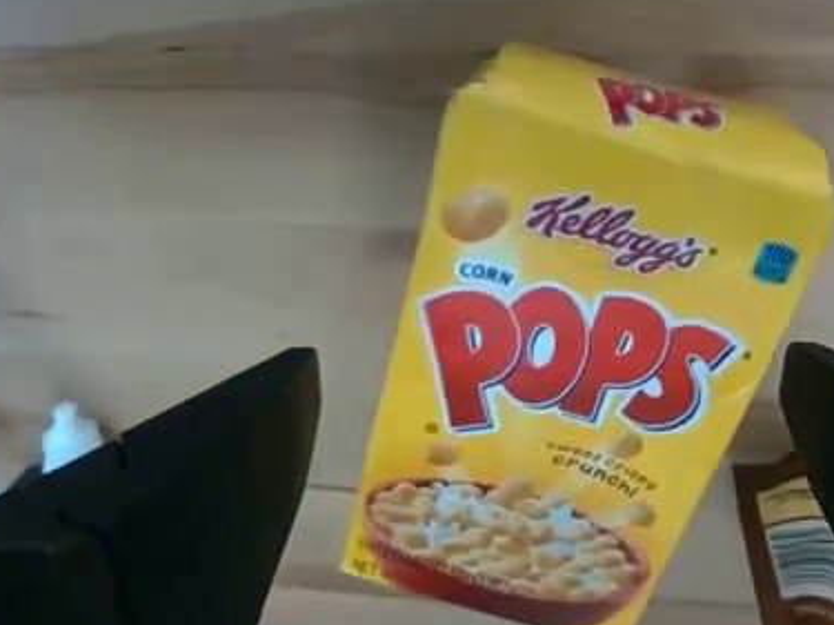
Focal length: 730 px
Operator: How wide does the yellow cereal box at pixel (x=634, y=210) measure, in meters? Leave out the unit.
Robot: 0.071
